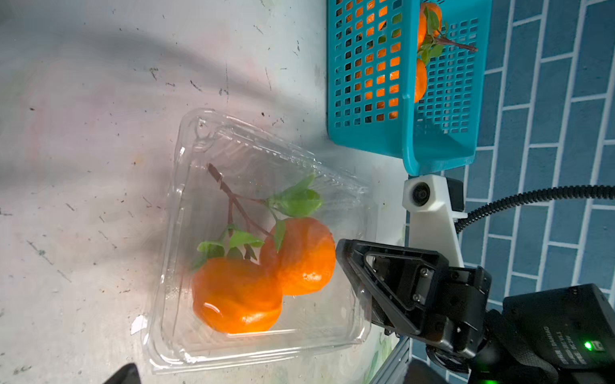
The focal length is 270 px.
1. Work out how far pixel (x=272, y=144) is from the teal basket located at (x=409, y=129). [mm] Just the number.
123
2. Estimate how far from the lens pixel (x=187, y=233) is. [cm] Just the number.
19.5
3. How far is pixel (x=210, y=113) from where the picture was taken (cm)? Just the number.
20.5
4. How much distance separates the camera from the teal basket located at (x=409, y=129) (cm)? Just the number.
25.4
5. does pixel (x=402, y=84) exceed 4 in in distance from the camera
Yes.
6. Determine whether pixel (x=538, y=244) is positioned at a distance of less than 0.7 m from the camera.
Yes.
